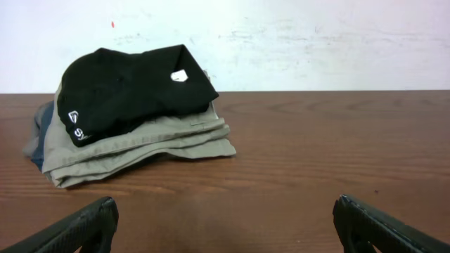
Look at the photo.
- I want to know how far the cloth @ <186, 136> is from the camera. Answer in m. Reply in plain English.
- The z-distance from the camera to the cloth @ <186, 136> is 0.356m.
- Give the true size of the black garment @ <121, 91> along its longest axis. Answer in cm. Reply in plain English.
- The longest visible dimension of the black garment @ <121, 91> is 23.1cm.
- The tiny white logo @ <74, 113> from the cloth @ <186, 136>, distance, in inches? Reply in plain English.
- A straight line from the tiny white logo @ <74, 113> to the cloth @ <186, 136> would be 6.2in long.
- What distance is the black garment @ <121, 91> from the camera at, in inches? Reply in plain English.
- The black garment @ <121, 91> is at a depth of 13.2in.
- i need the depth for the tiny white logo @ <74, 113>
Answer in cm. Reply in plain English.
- The tiny white logo @ <74, 113> is at a depth of 31.1cm.
